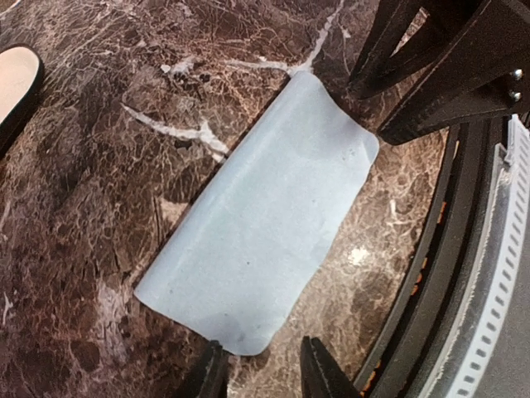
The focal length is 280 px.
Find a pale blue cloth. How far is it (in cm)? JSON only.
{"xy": [265, 208], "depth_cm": 13.4}
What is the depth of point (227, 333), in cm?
12.1
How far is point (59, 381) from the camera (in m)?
0.099
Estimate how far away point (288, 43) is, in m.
0.156
